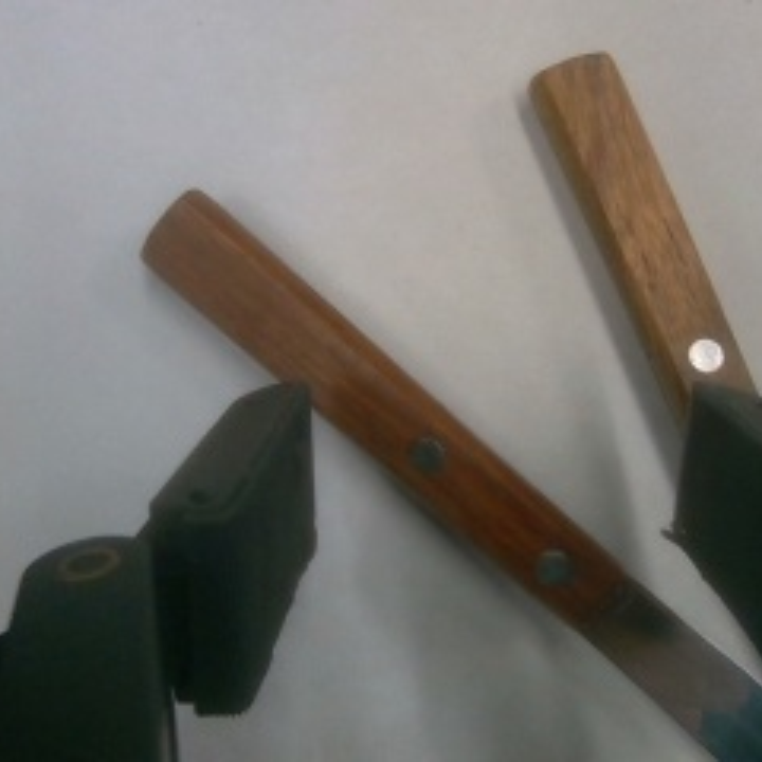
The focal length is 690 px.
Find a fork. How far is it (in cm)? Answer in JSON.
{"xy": [642, 239], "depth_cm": 12.2}
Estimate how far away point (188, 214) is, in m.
0.12
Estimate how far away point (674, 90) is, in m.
0.14
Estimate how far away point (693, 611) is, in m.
0.12
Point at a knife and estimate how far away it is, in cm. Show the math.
Location: (398, 446)
Edge pixels: (459, 536), (514, 473)
Apparent size = √((514 − 459)² + (536 − 473)²) = 84 px
Actual size ≈ 1.4 cm
Distance = focal length × actual size ÷ apparent size = 690 × 1.4 ÷ 84 = 11.5 cm
